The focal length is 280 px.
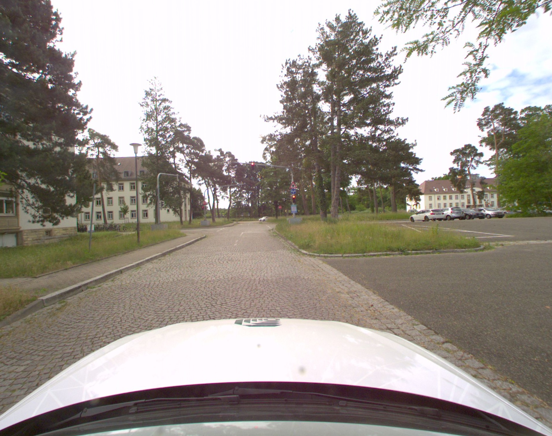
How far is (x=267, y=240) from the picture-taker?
1700 cm

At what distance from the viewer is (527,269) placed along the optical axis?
687 cm

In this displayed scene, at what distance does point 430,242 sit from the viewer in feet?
35.8

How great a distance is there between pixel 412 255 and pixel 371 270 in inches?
127

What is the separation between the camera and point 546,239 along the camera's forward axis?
13182mm

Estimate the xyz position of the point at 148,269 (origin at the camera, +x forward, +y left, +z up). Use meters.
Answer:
(8.45, 4.04, -1.61)

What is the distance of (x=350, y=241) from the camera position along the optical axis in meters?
11.4

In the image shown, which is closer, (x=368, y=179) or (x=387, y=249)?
(x=387, y=249)

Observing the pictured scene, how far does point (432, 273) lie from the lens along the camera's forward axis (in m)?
6.72

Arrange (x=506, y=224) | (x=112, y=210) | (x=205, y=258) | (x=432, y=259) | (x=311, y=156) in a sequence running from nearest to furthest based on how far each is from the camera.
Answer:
(x=432, y=259), (x=205, y=258), (x=506, y=224), (x=311, y=156), (x=112, y=210)

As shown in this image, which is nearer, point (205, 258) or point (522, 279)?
point (522, 279)

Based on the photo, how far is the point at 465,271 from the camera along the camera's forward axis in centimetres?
682

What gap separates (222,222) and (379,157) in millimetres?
34385

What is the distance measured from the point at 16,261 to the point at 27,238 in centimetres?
1898

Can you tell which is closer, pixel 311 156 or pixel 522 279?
pixel 522 279

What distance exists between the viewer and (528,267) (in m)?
7.10

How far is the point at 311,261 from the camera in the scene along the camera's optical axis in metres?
9.53

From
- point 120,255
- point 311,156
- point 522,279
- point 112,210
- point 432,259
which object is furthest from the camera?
point 112,210

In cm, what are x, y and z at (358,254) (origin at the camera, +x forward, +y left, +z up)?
(1019, -289, -129)

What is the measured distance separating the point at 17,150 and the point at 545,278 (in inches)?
717

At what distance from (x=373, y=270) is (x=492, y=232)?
496 inches

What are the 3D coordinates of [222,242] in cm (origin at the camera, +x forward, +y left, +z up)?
(1673, 335, -144)

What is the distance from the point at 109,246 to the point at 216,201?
54782mm
